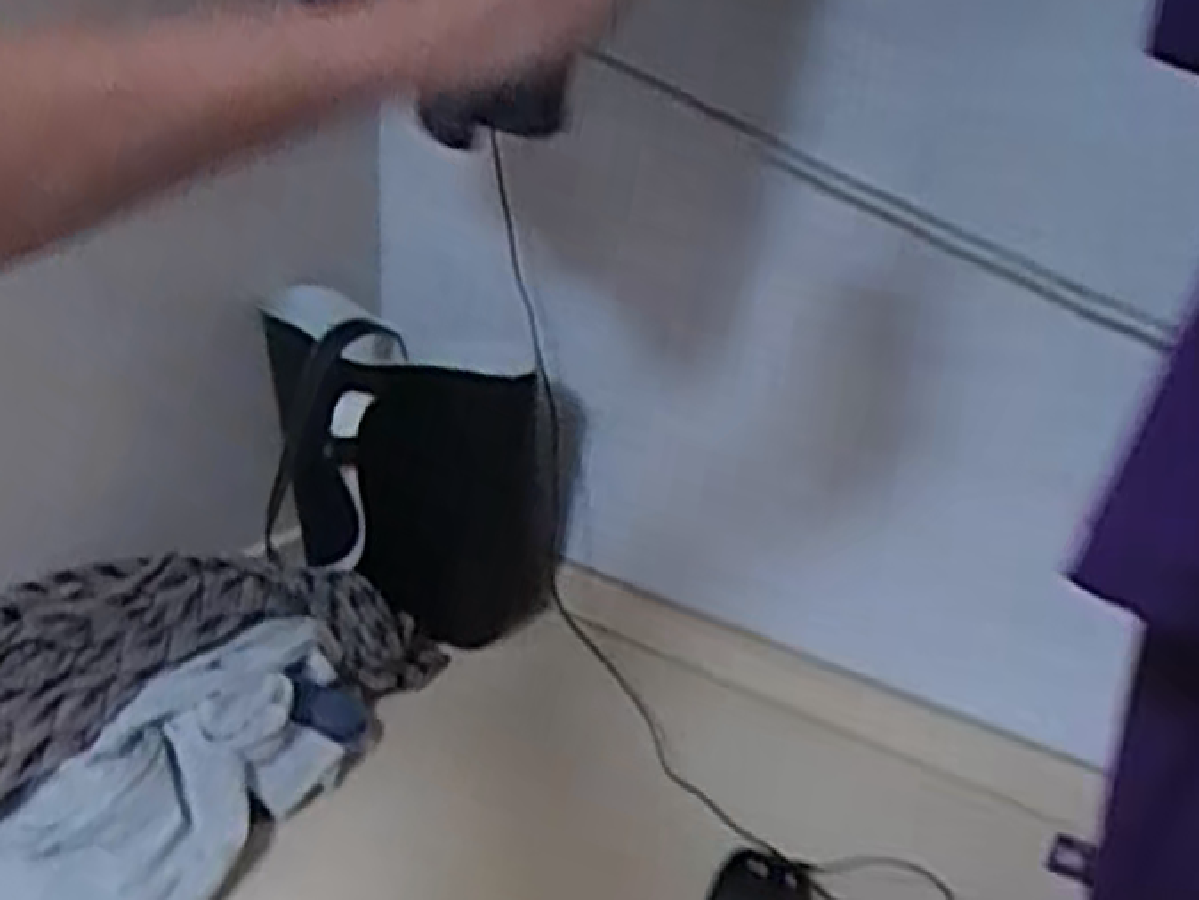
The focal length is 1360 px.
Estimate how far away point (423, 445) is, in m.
1.147
